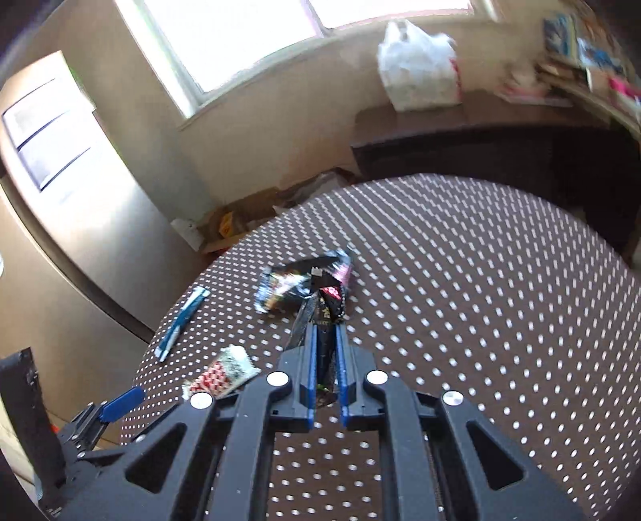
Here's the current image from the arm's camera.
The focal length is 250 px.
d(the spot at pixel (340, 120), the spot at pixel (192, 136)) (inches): 29
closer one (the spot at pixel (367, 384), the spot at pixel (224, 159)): spot at pixel (367, 384)
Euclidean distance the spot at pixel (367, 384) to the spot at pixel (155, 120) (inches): 57
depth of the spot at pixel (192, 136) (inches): 39
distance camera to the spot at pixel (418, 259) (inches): 7
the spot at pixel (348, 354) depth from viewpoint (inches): 3
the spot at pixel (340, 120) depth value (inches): 34
